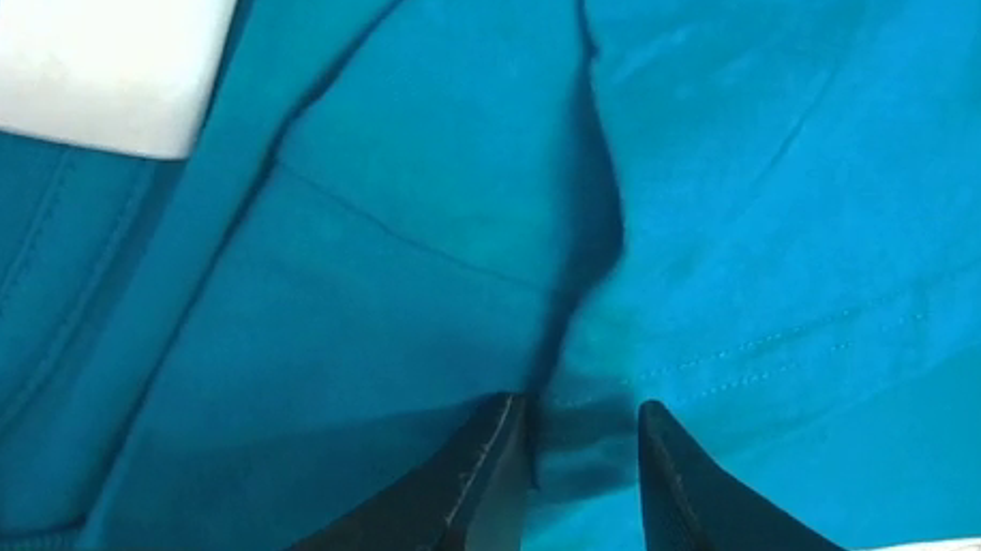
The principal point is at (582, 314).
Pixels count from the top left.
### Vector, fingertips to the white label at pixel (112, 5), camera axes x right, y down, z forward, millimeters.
(-50, -51, -59)

